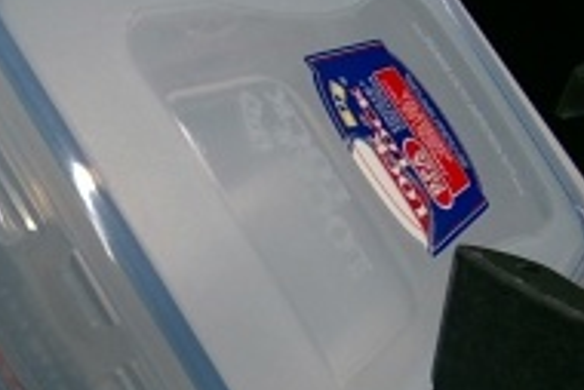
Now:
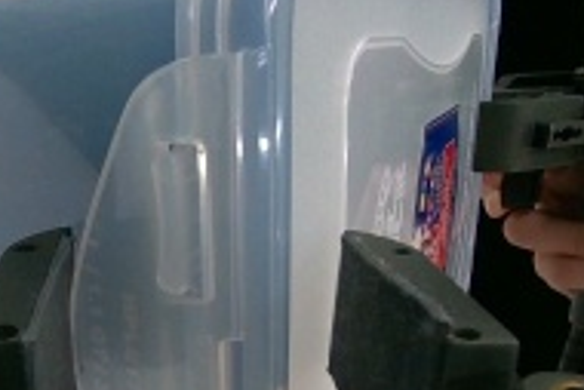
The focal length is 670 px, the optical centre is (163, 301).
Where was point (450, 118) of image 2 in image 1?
moved
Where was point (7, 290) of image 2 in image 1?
on the gripper
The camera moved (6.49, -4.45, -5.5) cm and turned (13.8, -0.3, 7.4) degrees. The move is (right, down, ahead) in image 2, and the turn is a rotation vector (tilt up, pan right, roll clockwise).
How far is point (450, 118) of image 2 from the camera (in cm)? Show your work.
In image 1: it moved, so can't triangulate
Depth ≈ 22.0 cm
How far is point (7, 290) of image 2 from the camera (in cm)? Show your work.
In image 1: it moves with the camera, so can't triangulate
Depth ≈ 9.2 cm
